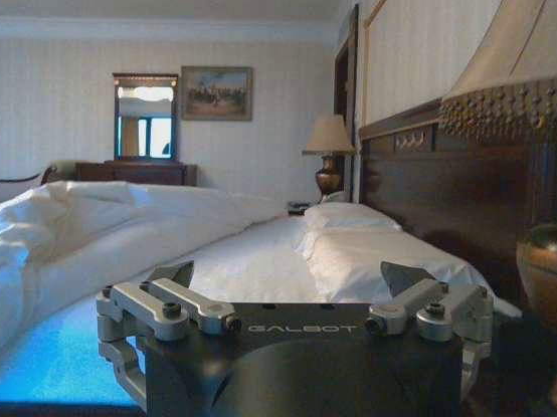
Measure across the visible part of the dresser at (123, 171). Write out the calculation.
Physical size ~ 119.8 cm
Edges: (76, 169), (195, 174)
Apparent size = sqrt((195 - 76)**2 + (174 - 169)**2) = 119 px
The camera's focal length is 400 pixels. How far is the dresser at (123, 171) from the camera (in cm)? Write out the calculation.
Depth = focal length * physical size / apparent size = 400 * 119.8 / 119 = 402.7 cm
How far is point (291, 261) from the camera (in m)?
1.458
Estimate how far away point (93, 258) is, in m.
1.087
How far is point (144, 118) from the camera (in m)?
4.433
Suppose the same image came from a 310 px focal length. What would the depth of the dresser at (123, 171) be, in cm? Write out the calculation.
Depth = focal length * physical size / apparent size = 310 * 119.8 / 119 = 312.1 cm
